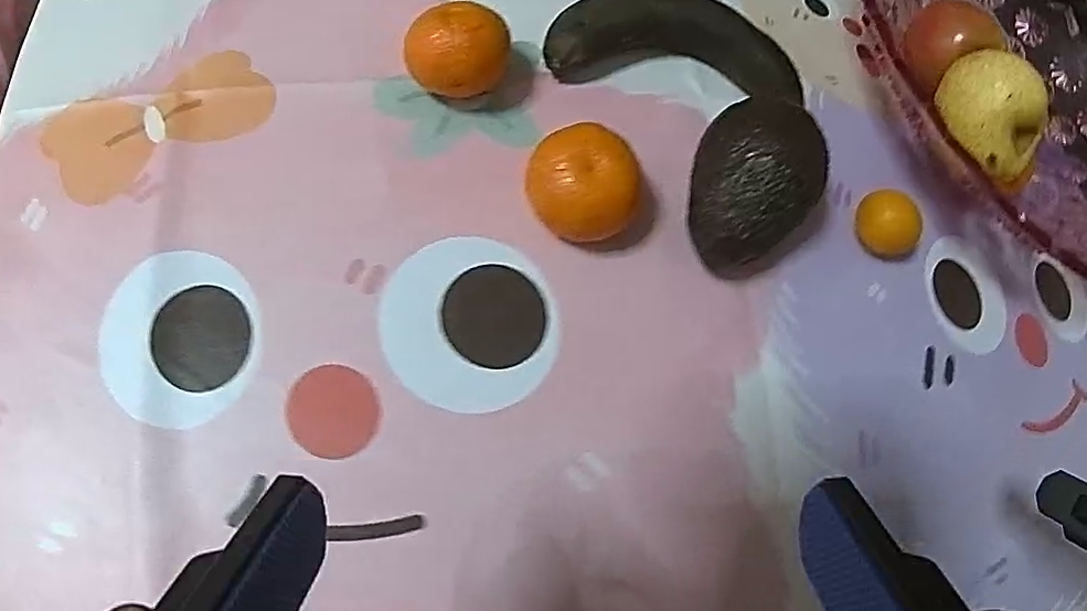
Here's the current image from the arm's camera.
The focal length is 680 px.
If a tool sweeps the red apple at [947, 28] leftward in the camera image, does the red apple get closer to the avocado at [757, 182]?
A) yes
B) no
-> A) yes
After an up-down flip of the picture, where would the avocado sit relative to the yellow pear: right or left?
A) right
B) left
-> B) left
